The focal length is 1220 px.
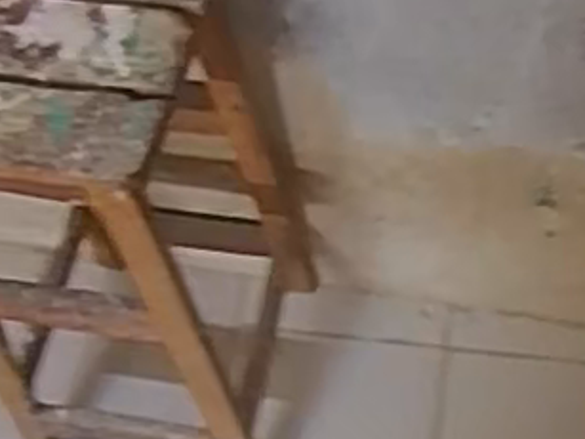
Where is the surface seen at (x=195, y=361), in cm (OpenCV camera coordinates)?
(-10.0, 14.6, 127.1)

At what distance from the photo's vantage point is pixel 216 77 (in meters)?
1.318

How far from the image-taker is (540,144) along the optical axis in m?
1.339

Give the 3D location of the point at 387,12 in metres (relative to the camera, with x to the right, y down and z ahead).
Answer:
(0.098, -0.212, 1.246)

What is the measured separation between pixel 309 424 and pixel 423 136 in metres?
0.442

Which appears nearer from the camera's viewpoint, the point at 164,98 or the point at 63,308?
the point at 164,98

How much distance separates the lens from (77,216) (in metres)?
1.728

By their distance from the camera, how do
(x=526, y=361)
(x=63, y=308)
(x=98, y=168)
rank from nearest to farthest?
(x=98, y=168) → (x=63, y=308) → (x=526, y=361)

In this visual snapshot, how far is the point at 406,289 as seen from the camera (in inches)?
64.45

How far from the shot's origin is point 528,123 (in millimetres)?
1319

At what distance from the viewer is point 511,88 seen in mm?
1289

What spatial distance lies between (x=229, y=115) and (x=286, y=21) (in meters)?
0.153

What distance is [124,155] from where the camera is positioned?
1.039 m

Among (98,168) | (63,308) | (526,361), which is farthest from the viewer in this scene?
(526,361)

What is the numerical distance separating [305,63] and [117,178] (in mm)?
362

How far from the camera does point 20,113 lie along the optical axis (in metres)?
1.086

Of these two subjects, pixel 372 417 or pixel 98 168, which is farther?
pixel 372 417

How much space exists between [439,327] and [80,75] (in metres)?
0.716

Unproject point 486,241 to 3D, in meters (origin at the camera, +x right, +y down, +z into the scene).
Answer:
(0.244, 0.028, 1.526)

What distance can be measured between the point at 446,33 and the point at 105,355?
736mm

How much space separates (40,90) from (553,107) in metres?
0.537

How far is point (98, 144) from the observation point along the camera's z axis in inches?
41.43

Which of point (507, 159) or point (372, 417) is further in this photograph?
point (372, 417)
